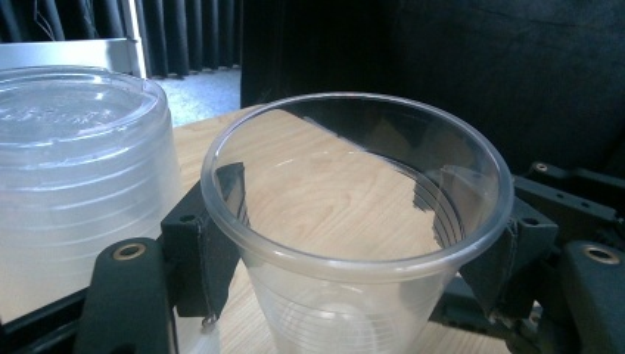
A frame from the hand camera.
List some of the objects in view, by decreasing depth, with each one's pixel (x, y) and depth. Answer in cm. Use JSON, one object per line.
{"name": "black curtain", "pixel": [183, 37], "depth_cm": 208.4}
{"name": "black curtain", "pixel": [540, 80], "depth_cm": 90.6}

